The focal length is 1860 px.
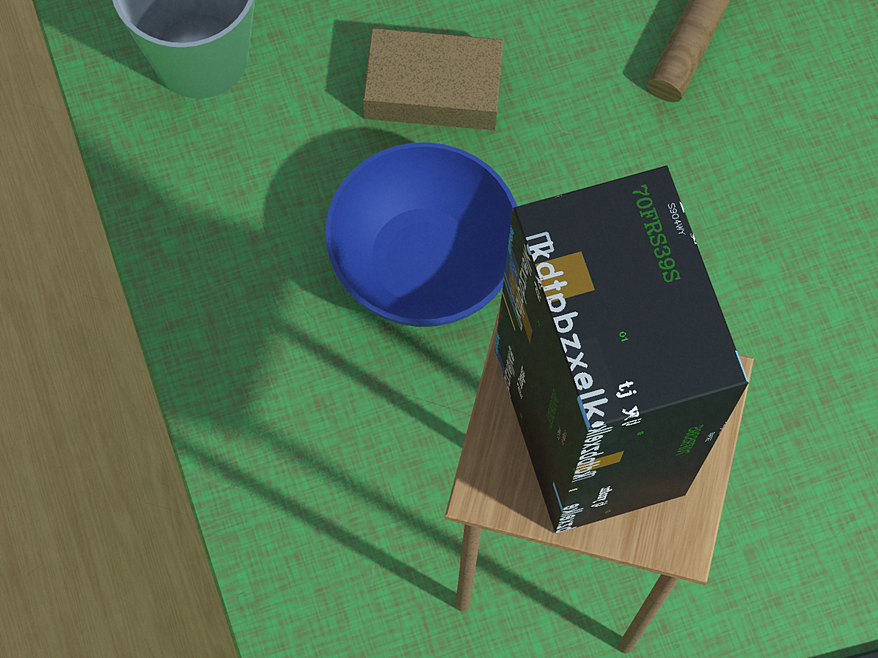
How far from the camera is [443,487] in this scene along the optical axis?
1125 mm

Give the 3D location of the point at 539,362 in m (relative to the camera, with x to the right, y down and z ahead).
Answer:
(0.041, 0.014, 0.760)

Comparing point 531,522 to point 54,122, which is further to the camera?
point 54,122

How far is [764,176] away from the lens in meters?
1.196

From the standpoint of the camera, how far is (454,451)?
44.58 inches

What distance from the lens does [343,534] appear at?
1.114 metres

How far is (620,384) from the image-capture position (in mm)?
695

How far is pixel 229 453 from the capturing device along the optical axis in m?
1.130

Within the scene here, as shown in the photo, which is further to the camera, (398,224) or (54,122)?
(54,122)

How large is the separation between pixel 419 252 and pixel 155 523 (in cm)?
66.8

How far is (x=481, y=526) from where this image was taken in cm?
85.8

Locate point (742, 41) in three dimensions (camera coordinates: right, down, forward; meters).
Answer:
(0.201, -0.190, 1.228)

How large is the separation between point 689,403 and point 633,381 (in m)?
0.024

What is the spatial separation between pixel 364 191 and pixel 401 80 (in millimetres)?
79

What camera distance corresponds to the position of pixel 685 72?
1194 millimetres

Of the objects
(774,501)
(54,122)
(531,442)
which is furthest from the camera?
(54,122)

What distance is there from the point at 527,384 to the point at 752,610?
1.175ft

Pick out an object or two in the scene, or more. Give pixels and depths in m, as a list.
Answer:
- bowl (421, 234): 1.175 m
